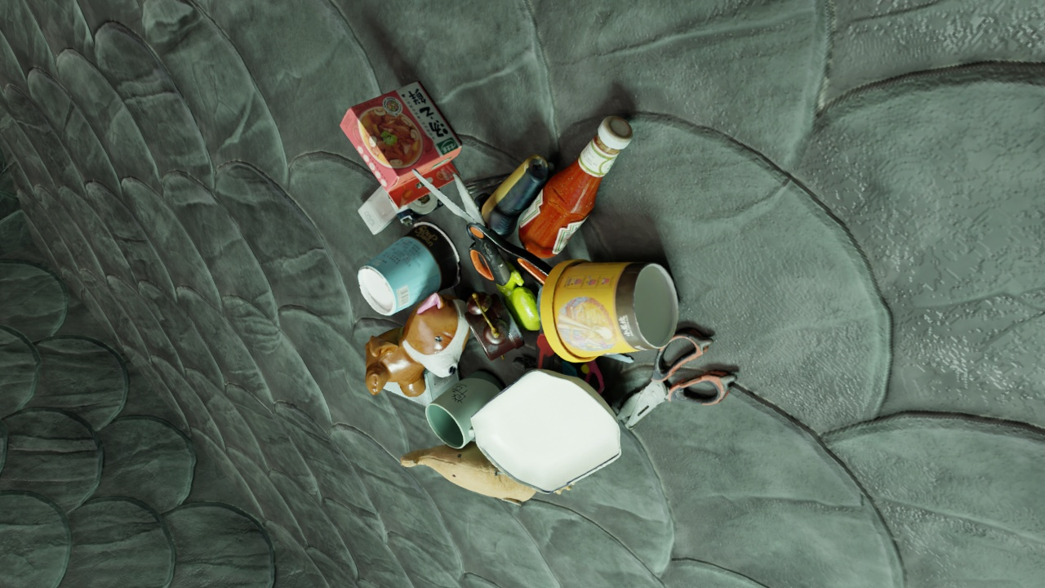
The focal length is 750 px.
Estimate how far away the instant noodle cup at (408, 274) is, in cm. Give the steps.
Opposite edges: (370, 306), (451, 241)
Physical size ≈ 15.0 cm
Apparent size = √((451 - 370)² + (306 - 241)²) = 104 px
Distance = focal length · physical size / apparent size = 750 · 15.0 / 104 = 108.2 cm
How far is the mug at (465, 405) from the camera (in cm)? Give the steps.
Opposite edges: (435, 433), (502, 382)
Physical size ≈ 12.9 cm
Apparent size = √((502 - 435)² + (433 - 382)²) = 84 px
Distance = focal length · physical size / apparent size = 750 · 12.9 / 84 = 115.2 cm
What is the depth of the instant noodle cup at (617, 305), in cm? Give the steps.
Opposite edges: (539, 311), (679, 311)
Physical size ≈ 15.5 cm
Apparent size = 679 - 539 = 140 px
Distance = focal length · physical size / apparent size = 750 · 15.5 / 140 = 83.0 cm
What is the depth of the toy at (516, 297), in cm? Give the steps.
Opposite edges: (508, 264), (538, 330)
Physical size ≈ 9.7 cm
Apparent size = √((538 - 508)² + (330 - 264)²) = 72 px
Distance = focal length · physical size / apparent size = 750 · 9.7 / 72 = 101.0 cm
